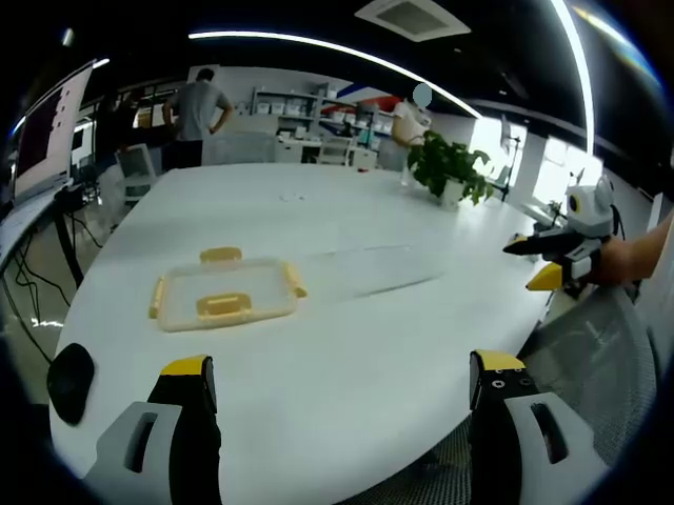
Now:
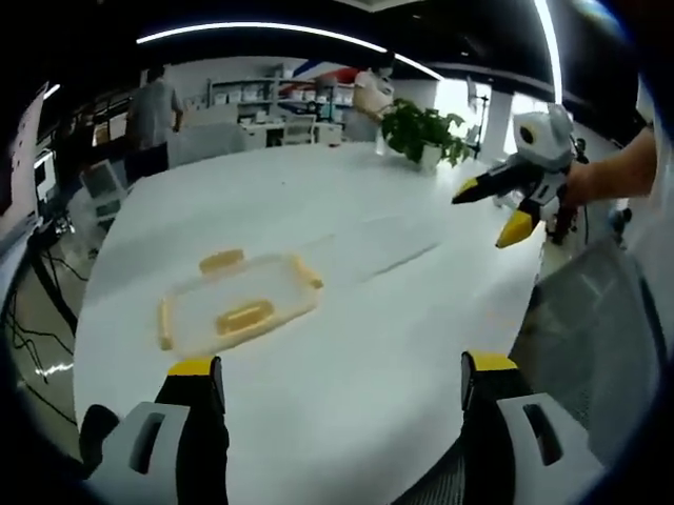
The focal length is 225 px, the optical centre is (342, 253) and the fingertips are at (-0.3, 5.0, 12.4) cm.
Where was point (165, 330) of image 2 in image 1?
[156, 302]
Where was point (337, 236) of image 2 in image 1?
[339, 254]
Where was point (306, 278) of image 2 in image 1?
[292, 286]
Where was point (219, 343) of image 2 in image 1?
[198, 322]
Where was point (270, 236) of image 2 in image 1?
[274, 242]
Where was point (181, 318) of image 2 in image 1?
[173, 296]
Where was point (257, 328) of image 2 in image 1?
[234, 318]
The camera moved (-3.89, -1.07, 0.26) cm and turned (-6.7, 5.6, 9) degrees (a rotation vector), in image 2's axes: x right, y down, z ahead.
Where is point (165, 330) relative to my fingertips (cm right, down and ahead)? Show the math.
Same point in image 1: (156, 302)
Lens distortion: too large to triangulate
Depth ≈ 17.0 cm
Right of the camera ≈ -18.5 cm
Down from the camera ≈ 8.1 cm
Offset = (right, down, depth) − fingertips = (-18.5, 8.1, 17.0) − (-0.3, 5.0, 12.4) = (-18.2, 3.1, 4.6) cm
If I closed now, would that point be between the fingertips? no
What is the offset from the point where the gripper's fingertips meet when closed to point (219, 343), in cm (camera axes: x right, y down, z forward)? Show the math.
Same point in image 1: (198, 322)
Lens distortion: too large to triangulate
Depth ≈ 18.2 cm
Right of the camera ≈ -12.0 cm
Down from the camera ≈ 8.8 cm
Offset = (right, down, depth) − fingertips = (-12.0, 8.8, 18.2) − (-0.3, 5.0, 12.4) = (-11.7, 3.8, 5.8) cm
If I closed now, would that point be between the fingertips? no
